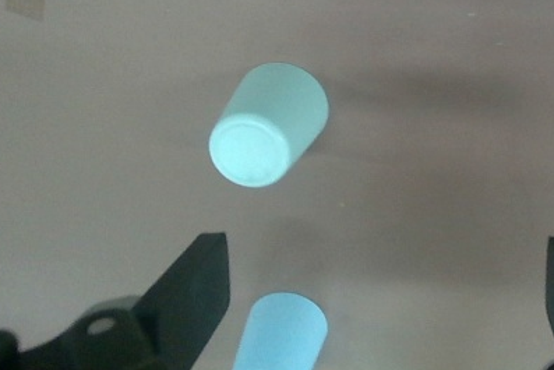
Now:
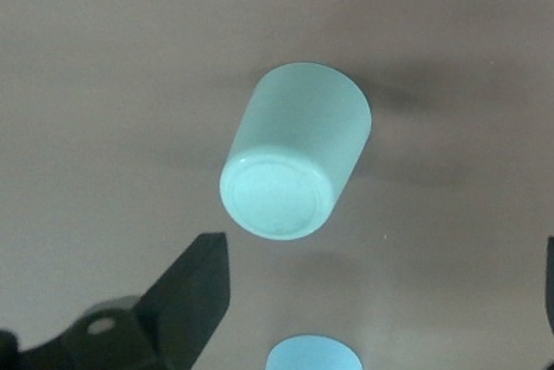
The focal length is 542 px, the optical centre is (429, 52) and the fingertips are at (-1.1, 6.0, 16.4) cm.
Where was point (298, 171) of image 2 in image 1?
[267, 135]
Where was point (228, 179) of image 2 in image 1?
[214, 137]
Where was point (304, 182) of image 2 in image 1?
[271, 143]
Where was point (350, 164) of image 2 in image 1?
[308, 140]
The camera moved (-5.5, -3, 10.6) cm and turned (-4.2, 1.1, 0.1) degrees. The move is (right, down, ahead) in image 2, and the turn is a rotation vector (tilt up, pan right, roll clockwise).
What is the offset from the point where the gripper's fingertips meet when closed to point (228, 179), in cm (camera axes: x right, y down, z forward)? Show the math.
Match in image 1: (214, 137)
Lens distortion: small
Corrected for the turn = (214, 137) rotated by (4.2, -1.1, -0.1) degrees = (204, 98)
Disparity in y = 98 - 179 = -81 px
Pixels from centre = 98 - 52 = 46 px
Depth = (focal length · move down - pixels from centre · move ahead) / disparity = (542 · (-3) - 46 · 10.6) / (-81) = (-1626 - 487.6) / (-81) = -2113.6 / (-81) = 26.1 cm
Right of the camera = (x - centre x) · depth / focal length = (228 - 429) · 26.1 / 542 = -9.7 cm
Down from the camera = (y - centre y) · depth / focal length = (179 - 52) · 26.1 / 542 = 6.1 cm
Offset = (right, down, depth) - fingertips = (-9.7, 6.1, 26.1) - (-1.1, 6.0, 16.4) = (-8.6, 0.1, 9.7) cm
Between the fingers? no
